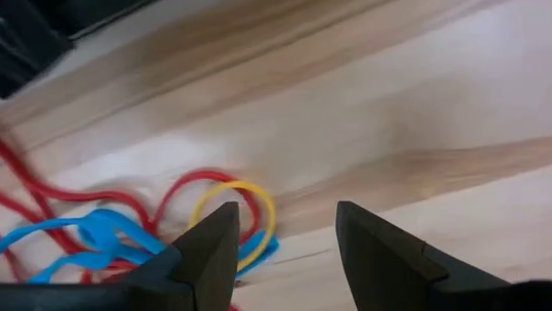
Judge whether the spot at pixel (50, 129) lies more than 20 cm away from the camera.
=> nope
What is the distance between the camera and the spot at pixel (201, 198) in cm?
=> It's 12.3 cm away.
Can you tell how far the spot at pixel (359, 109) is from the camera in cm?
=> Its depth is about 10.6 cm.
What's the distance from my viewpoint to the spot at pixel (228, 32) in cm?
=> It's 9.6 cm away.
How far is the spot at pixel (421, 97) from me, looking through this camera in cm?
=> The spot at pixel (421, 97) sits about 10.4 cm away.
How far is the spot at pixel (308, 309) from where the picture was taken in cm?
=> The depth is 14.9 cm.
What distance separates the spot at pixel (551, 206) from the camera in cm?
=> 12.1 cm from the camera.
